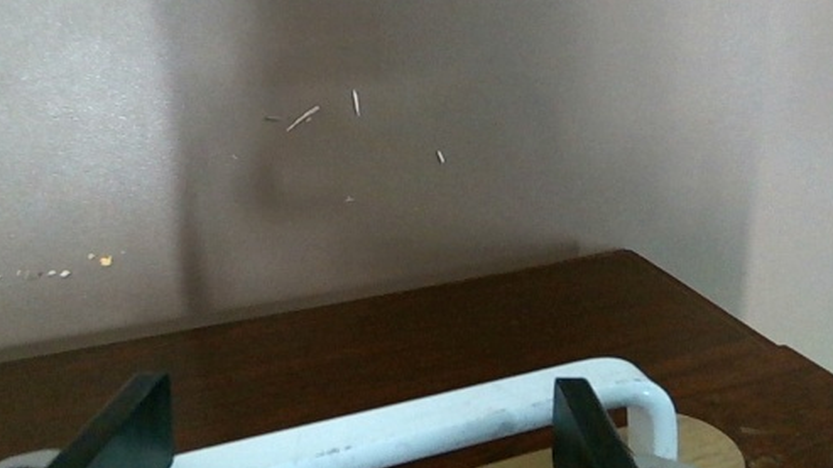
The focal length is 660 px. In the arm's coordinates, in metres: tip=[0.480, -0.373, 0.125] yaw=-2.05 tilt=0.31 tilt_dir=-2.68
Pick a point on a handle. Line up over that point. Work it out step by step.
Handle: at (414, 433)
Spot straight below the gripper: (361, 393)
Error right in the image ≈ 0.009 m
Error up in the image ≈ -0.002 m
Image right, in the arm's axes = (cos(yaw), sin(yaw)) = (cos(-2.05), sin(-2.05)) = (-0.461, -0.887)
Image up, in the arm's axes = (-sin(yaw), cos(yaw)) = (0.887, -0.461)
Move = error right × image right + error up × image up = 0.009 × (-0.461, -0.887) + (-0.002) × (0.887, -0.461) = (-0.006, -0.007) m
Goal = tip + move = (0.480, -0.373) + (-0.006, -0.007) = (0.474, -0.380) m
Distance to move = √((-0.006)² + (-0.007)²) = 0.009 m
Lined up already (within 0.02 m)? 0.009 < 0.02, so yes
